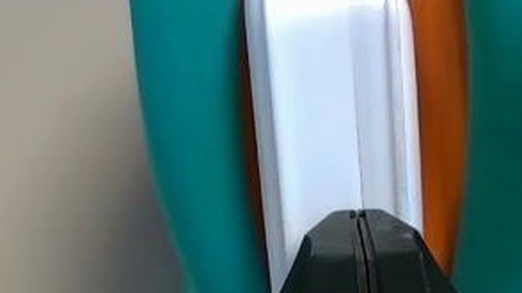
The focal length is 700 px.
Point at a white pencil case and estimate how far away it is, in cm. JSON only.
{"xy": [336, 93], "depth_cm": 11.3}
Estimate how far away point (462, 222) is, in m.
0.13
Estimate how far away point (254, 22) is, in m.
0.12
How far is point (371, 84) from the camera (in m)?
0.11
